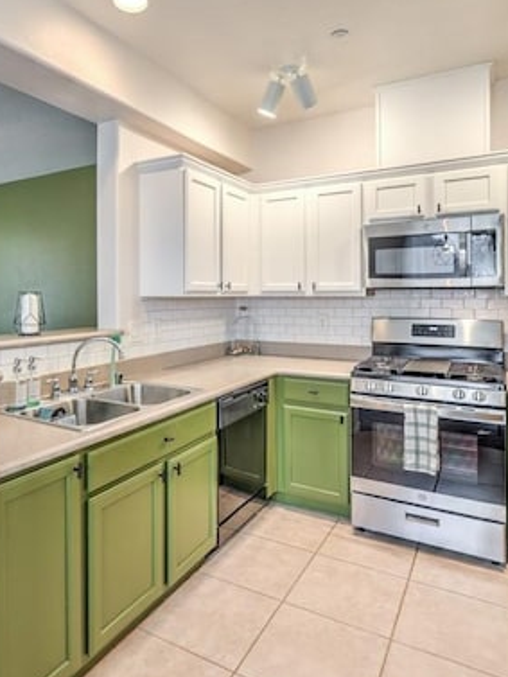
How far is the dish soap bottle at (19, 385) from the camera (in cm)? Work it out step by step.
Opposite edges: (19, 357), (21, 407)
True span ~ 24.5 cm
Span in the image = sqrt((21 - 19)**2 + (407 - 357)**2) = 50 px
Focal length ~ 500 px
Depth = focal length * true span / span in the image = 500 * 24.5 / 50 = 245.0 cm
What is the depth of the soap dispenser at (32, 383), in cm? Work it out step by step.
Opposite edges: (33, 355), (33, 406)
True span ~ 25.3 cm
Span in the image = 406 - 355 = 51 px
Depth = focal length * true span / span in the image = 500 * 25.3 / 51 = 248.0 cm
